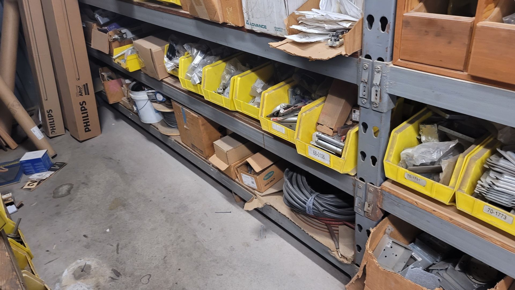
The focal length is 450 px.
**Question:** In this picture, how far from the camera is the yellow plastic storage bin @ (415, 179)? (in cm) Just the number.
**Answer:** 135.2

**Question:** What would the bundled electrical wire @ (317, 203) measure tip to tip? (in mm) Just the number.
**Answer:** 359

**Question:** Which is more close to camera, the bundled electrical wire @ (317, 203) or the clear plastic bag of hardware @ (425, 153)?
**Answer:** clear plastic bag of hardware

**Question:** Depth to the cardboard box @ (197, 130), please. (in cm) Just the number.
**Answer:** 237.7

